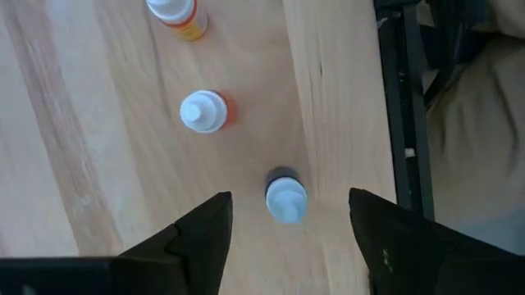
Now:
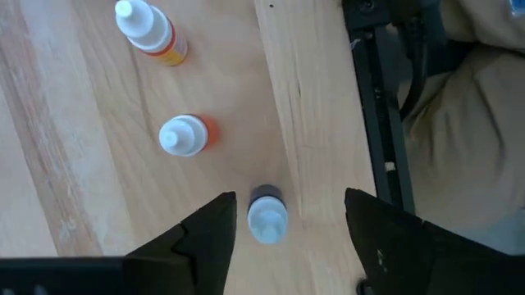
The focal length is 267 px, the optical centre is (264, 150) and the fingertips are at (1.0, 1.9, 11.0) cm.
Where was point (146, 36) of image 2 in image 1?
[167, 5]
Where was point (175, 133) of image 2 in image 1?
[197, 108]
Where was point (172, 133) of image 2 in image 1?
[195, 108]
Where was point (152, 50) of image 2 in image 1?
[172, 21]
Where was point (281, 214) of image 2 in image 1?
[300, 194]
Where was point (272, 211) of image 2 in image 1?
[291, 191]
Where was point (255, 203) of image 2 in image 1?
[274, 183]
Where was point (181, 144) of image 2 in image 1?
[203, 119]
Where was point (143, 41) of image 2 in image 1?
[163, 10]
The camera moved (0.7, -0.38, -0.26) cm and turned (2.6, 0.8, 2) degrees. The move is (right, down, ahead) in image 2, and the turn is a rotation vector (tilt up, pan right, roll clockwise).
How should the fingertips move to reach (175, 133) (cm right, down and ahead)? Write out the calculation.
In image 1: (197, 108)
Lens distortion: small
Corrected for the turn = (197, 108) rotated by (-2.6, -0.8, -2) degrees = (192, 123)
Shift in x = 192 − 175 = 17 px
Pixels from centre = 192 − 264 = -72 px
Depth = (focal length × move right − pixels from centre × move ahead) ÷ shift = (267 × 0.7 − (-72) × (-0.26)) ÷ 17 = (186.9 − 18.72) ÷ 17 = 168.18 ÷ 17 = 9.9 cm
Right of the camera = (x − centre x) × depth ÷ focal length = (175 − 264) × 9.9 ÷ 267 = -3.3 cm
Down from the camera = (y − centre y) × depth ÷ focal length = (133 − 150) × 9.9 ÷ 267 = -0.6 cm
From the fingertips = (right, down, depth) − fingertips = (-3.3, -0.6, 9.9) − (1.0, 1.9, 11.0) = (-4.3, -2.5, -1.1) cm
Is that point where the fingertips would close? no
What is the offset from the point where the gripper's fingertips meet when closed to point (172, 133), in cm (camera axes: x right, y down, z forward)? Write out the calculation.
In image 1: (195, 108)
Lens distortion: small
Corrected for the turn = (195, 108) rotated by (-2.6, -0.8, -2) degrees = (190, 123)
Shift in x = 190 − 172 = 18 px
Pixels from centre = 190 − 264 = -74 px
Depth = (focal length × move right − pixels from centre × move ahead) ÷ shift = (267 × 0.7 − (-74) × (-0.26)) ÷ 18 = (186.9 − 19.24) ÷ 18 = 167.66 ÷ 18 = 9.3 cm
Right of the camera = (x − centre x) × depth ÷ focal length = (172 − 264) × 9.3 ÷ 267 = -3.2 cm
Down from the camera = (y − centre y) × depth ÷ focal length = (133 − 150) × 9.3 ÷ 267 = -0.6 cm
From the fingertips = (right, down, depth) − fingertips = (-3.2, -0.6, 9.3) − (1.0, 1.9, 11.0) = (-4.2, -2.5, -1.7) cm
Is that point where the fingertips would close? no
